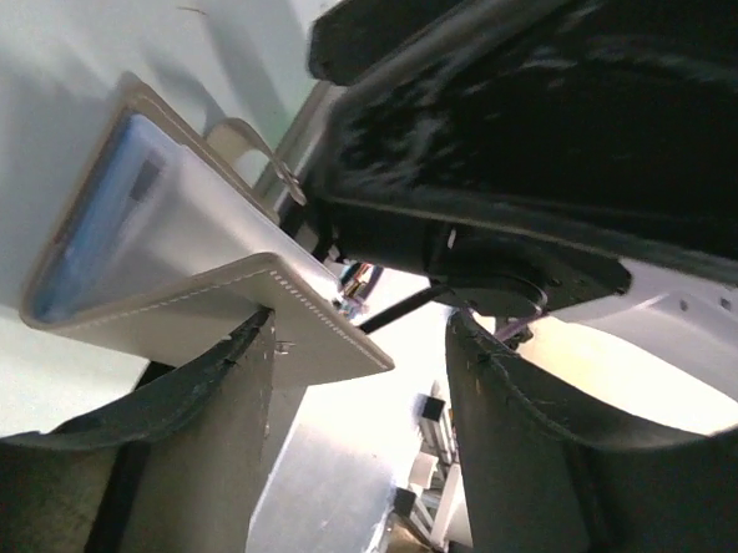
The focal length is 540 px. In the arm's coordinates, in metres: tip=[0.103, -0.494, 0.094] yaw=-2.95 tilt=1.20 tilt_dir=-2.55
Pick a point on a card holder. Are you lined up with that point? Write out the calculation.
Card holder: pixel (168, 257)
Where the gripper would land if lowered vertically: (131, 266)
Offset right in the picture ≈ 0.016 m
Offset up in the picture ≈ -0.004 m
Picture right, in the arm's axes = (cos(yaw), sin(yaw)) = (cos(-2.95), sin(-2.95)) = (-0.982, -0.190)
Picture up, in the arm's axes = (-sin(yaw), cos(yaw)) = (0.190, -0.982)
Move = offset right * picture right + offset up * picture up = 0.016 * (-0.982, -0.190) + (-0.004) * (0.190, -0.982) = (-0.016, 0.001) m
Target = tip + move = (0.103, -0.494) + (-0.016, 0.001) = (0.087, -0.493) m
Length of the move = sqrt((-0.016)^2 + 0.001^2) = 0.016 m
Lined up (within 0.02 m)? 0.016 < 0.02, so yes
